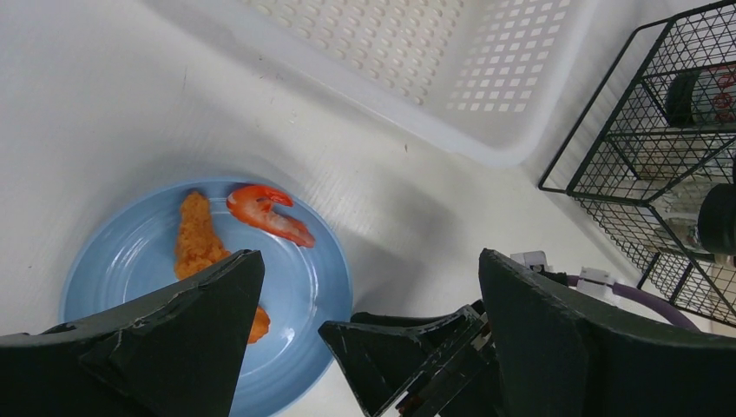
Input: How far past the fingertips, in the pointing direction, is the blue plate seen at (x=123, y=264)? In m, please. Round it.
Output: Approx. 0.06 m
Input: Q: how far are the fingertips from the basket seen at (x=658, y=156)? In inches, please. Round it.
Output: Approx. 15 in
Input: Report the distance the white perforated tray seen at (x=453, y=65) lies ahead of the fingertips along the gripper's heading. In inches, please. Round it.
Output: Approx. 9 in
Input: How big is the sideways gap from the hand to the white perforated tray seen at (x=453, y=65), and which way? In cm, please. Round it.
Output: Right 7 cm
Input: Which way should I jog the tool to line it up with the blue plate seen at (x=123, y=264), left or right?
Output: Left
